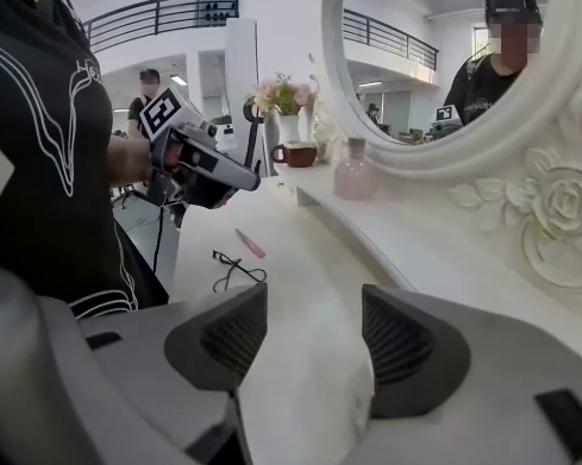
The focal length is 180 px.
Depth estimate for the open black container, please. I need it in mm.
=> can't see any open black container
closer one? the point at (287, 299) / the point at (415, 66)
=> the point at (287, 299)
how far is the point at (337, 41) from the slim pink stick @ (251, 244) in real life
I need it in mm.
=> 533 mm
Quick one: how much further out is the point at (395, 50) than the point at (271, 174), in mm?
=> 981 mm
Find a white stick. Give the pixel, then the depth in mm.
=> white stick not found
